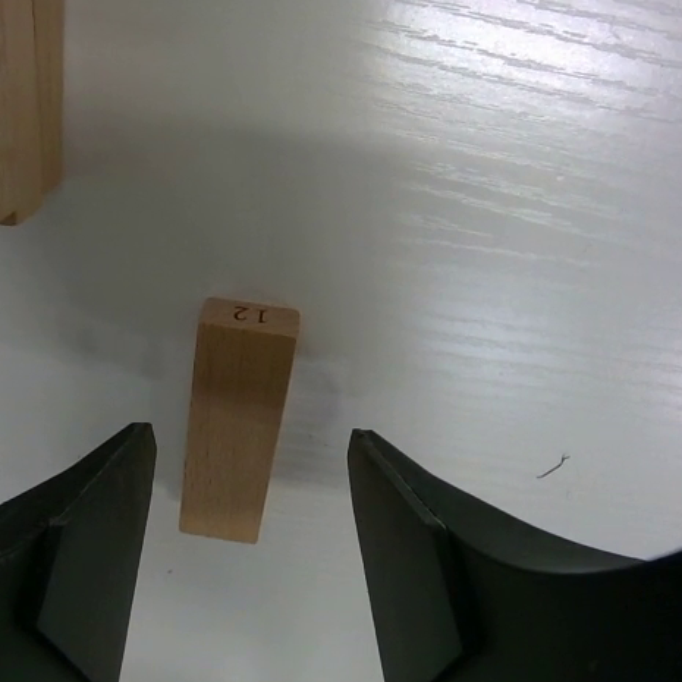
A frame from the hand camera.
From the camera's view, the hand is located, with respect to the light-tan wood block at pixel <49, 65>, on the right.
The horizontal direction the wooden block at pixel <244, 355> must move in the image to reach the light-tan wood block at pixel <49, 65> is left.
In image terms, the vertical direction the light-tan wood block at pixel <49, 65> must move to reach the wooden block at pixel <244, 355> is down.
